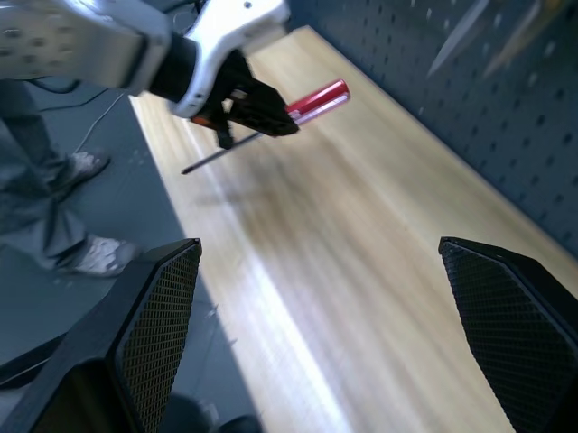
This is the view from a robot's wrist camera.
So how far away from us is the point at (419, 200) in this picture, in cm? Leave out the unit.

34.1

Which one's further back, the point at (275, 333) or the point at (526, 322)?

point at (275, 333)

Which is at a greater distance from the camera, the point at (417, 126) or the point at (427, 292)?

point at (417, 126)

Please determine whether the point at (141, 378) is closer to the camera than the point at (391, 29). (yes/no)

Yes

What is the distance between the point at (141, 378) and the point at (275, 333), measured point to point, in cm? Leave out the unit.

23.0

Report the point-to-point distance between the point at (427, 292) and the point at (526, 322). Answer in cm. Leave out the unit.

23.6

